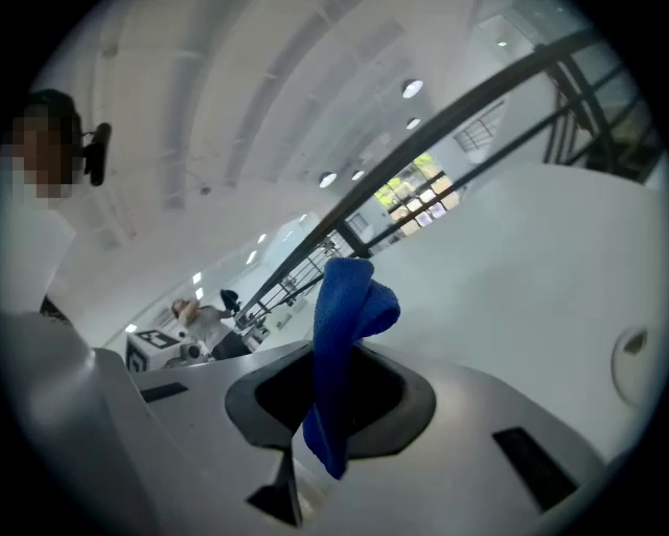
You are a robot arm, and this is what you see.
What's the camera's distance to the spot at pixel <243, 149>?
Answer:
2.94 m.
The spot at pixel <306, 123> and the spot at pixel <363, 123>: which one is nearer to the camera?
Answer:
The spot at pixel <306, 123>.
i need the depth for the spot at pixel <287, 162>
Answer:
4.43 m.
When you look at this picture and think about how far things are from the camera, which would you say is nearer, the spot at pixel <353, 289> or the spot at pixel <337, 226>?
Answer:
The spot at pixel <353, 289>.
What is the distance between the camera and the spot at pixel <203, 157>?
Answer:
2.28 m.
Distance of the spot at pixel <203, 157> relative to the spot at pixel <363, 123>?
Answer:
5.14 m.
